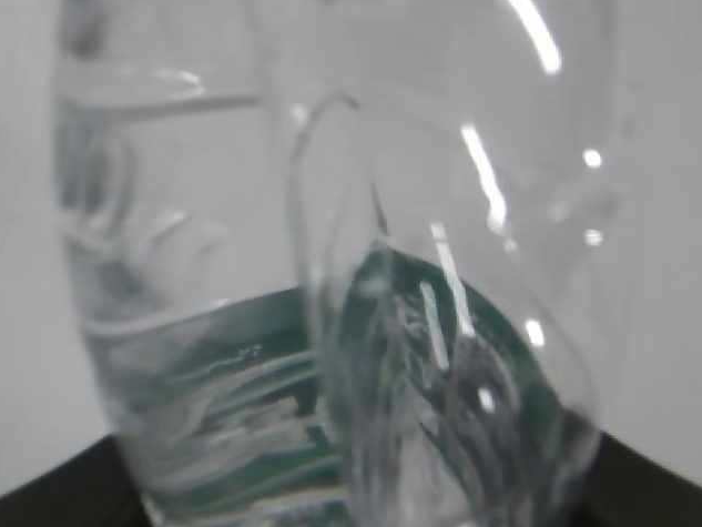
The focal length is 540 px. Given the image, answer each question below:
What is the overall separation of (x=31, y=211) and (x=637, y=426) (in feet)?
1.170

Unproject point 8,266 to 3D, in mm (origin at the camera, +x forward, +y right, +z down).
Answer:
(259, -161, 1)

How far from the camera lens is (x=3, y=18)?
269mm

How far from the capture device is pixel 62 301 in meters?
0.296

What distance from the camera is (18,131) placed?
27.3cm

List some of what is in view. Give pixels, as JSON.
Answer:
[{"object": "green label", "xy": [439, 363]}, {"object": "bottle", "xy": [331, 285]}]

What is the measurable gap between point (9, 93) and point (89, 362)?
14.8 centimetres

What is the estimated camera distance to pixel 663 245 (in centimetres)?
31.3

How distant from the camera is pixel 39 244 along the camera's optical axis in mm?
281

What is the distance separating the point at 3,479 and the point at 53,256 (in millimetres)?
110

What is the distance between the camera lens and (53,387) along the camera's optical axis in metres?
0.283

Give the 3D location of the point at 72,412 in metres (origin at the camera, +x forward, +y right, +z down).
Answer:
(0.296, -0.148, 0.079)

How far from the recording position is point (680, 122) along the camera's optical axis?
1.001 feet

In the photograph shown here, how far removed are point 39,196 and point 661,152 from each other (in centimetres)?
34.3

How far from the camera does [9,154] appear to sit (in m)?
0.266
